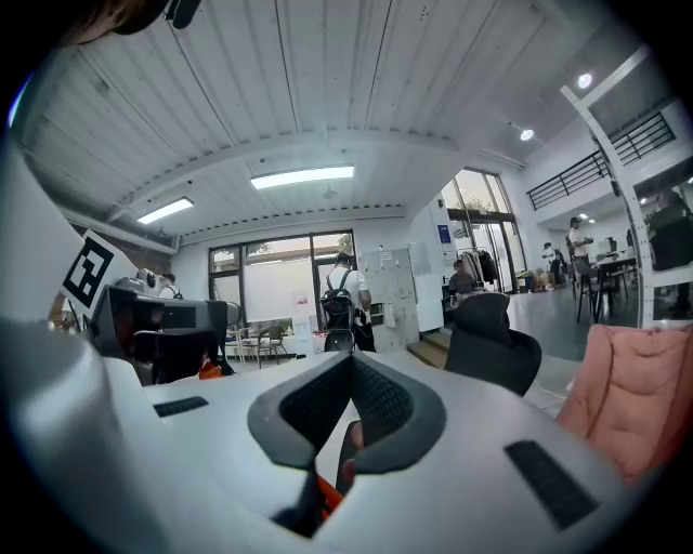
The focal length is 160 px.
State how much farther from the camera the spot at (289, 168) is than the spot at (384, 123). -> About 0.55 metres.
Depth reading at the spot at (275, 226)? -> About 3.38 metres.
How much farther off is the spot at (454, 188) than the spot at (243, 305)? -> About 0.77 metres.
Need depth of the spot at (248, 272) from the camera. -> About 3.51 metres.
